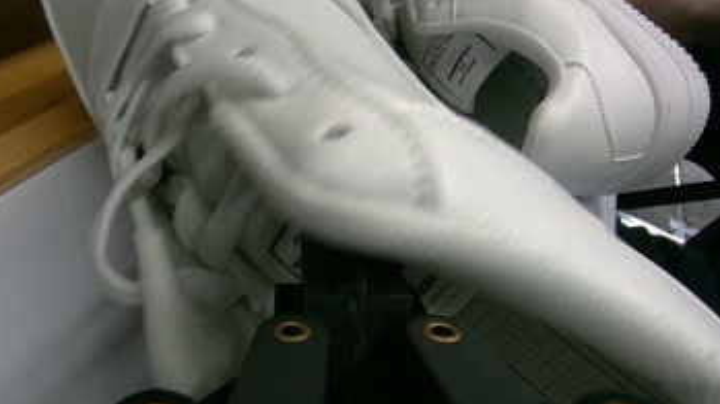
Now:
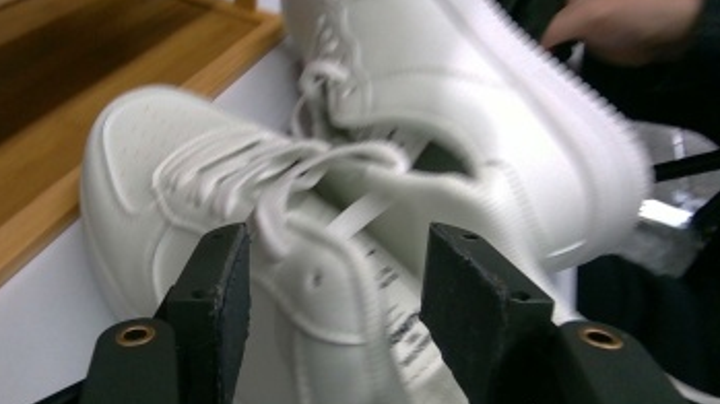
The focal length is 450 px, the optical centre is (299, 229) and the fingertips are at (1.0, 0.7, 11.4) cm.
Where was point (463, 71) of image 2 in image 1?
out of view
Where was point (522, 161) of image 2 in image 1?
[600, 68]
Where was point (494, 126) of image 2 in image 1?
[573, 36]
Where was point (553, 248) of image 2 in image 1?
[617, 154]
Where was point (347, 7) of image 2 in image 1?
out of view
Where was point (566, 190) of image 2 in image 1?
[637, 100]
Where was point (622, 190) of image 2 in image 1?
[686, 110]
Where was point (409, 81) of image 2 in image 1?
out of view
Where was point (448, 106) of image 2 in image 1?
[530, 17]
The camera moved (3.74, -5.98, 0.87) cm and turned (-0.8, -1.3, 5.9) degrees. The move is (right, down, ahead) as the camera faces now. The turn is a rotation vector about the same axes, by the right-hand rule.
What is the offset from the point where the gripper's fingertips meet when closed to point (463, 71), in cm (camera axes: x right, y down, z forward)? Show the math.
Same point in image 1: out of view, so can't triangulate
Estimated depth ≈ 20.3 cm
Right of the camera = (x - centre x) × depth / focal length = (463 - 299) × 20.3 / 450 = 7.4 cm
Down from the camera = (y - centre y) × depth / focal length = (71 - 229) × 20.3 / 450 = -7.1 cm
Offset = (right, down, depth) - fingertips = (7.4, -7.1, 20.3) - (1.0, 0.7, 11.4) = (6.4, -7.8, 8.9) cm
Between the fingers? no
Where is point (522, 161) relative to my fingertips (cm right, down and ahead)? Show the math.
Same point in image 1: (600, 68)
Lens distortion: small
With the camera's turn undone = (600, 68) rotated by (0.8, 1.3, -5.9) degrees = (598, 27)
Shift in y = 27 - 161 = -134 px
Pixels from centre = 27 - 229 = -202 px
Depth = (focal length × move down - pixels from centre × move ahead) / shift = (450 × (-5.98) - (-202) × 0.87) / (-134) = (-2691 - (-175.74)) / (-134) = -2515.26 / (-134) = 18.8 cm
Right of the camera = (x - centre x) × depth / focal length = (522 - 299) × 18.8 / 450 = 9.3 cm
Down from the camera = (y - centre y) × depth / focal length = (161 - 229) × 18.8 / 450 = -2.8 cm
Offset = (right, down, depth) - fingertips = (9.3, -2.8, 18.8) - (1.0, 0.7, 11.4) = (8.3, -3.5, 7.4) cm
Between the fingers? no
